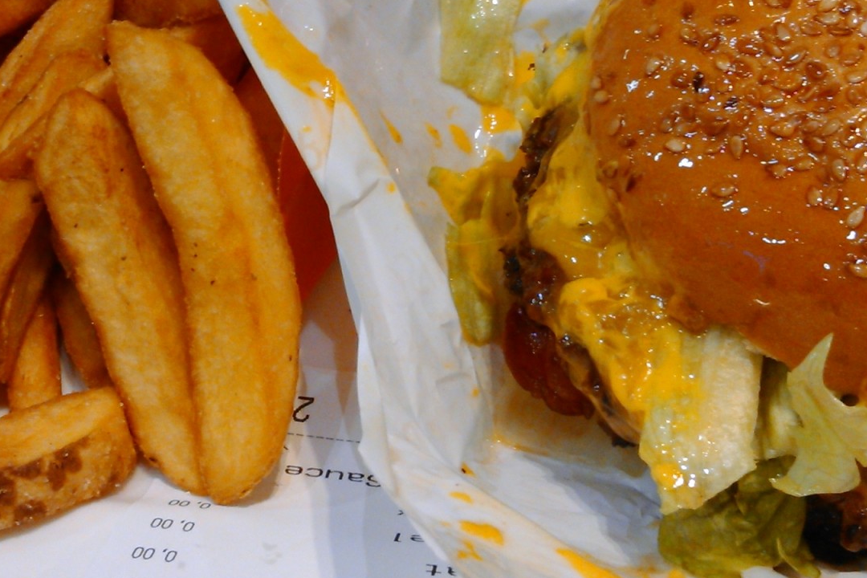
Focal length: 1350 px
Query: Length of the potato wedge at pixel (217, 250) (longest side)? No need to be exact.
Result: Around 9cm.
